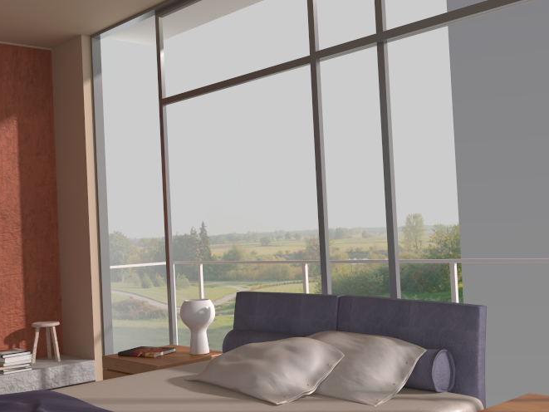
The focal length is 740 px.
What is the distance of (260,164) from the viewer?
2360 centimetres

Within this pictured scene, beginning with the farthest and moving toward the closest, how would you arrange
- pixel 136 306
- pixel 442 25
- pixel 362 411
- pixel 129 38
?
pixel 136 306 → pixel 129 38 → pixel 442 25 → pixel 362 411

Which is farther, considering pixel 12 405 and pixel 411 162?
pixel 411 162

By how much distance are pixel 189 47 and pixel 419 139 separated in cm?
798

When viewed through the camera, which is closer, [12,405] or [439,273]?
[12,405]

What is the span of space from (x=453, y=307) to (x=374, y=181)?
2059 centimetres

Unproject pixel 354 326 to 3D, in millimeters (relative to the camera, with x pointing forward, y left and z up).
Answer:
(3817, -411, -620)

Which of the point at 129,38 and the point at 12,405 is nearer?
the point at 12,405

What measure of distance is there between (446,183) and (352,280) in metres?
4.35

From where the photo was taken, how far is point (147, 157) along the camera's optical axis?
2335 centimetres

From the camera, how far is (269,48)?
936 inches

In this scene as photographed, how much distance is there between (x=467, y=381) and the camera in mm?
3314

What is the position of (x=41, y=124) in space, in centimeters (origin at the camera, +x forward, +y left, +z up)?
(682, 217, 77)

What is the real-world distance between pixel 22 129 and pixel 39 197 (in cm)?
64

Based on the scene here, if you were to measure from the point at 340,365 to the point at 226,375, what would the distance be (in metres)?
0.55

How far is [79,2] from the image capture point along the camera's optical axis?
5.64 meters

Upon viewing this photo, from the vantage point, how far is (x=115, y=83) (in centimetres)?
2338

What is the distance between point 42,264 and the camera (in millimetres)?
6741

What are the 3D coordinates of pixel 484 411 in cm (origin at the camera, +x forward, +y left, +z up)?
(293, -83, -81)

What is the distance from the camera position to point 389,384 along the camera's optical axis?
3222mm

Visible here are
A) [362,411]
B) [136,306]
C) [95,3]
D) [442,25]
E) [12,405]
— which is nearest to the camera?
[362,411]

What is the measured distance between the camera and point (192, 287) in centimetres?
2327

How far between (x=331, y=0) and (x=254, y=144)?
5.33 m
